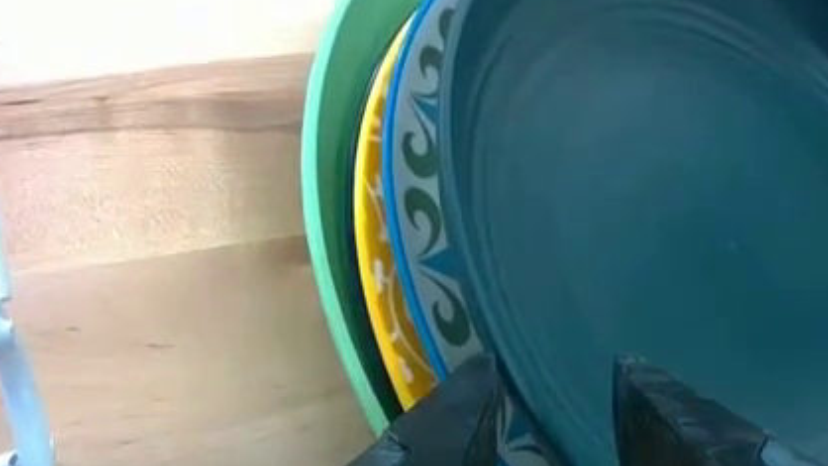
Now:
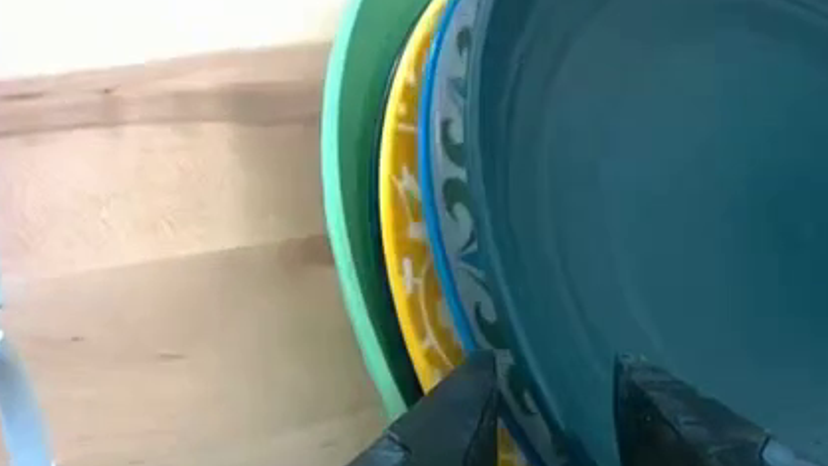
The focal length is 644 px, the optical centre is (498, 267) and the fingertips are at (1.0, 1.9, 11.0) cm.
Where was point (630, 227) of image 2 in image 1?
[581, 233]
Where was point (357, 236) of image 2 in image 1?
[333, 237]
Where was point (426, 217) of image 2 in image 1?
[389, 223]
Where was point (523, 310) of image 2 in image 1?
[496, 312]
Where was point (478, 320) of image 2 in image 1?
[435, 317]
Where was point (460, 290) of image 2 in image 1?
[418, 290]
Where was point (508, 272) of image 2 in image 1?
[480, 277]
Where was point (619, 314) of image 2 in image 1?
[568, 312]
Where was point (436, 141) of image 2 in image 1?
[398, 153]
